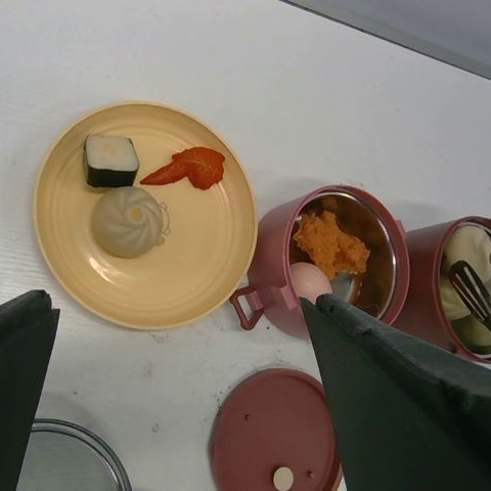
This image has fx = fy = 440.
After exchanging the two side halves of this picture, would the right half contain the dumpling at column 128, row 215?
Yes
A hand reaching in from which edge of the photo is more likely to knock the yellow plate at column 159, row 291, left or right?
Left
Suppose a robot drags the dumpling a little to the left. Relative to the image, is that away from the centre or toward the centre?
Away from the centre
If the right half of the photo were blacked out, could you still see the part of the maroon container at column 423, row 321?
No
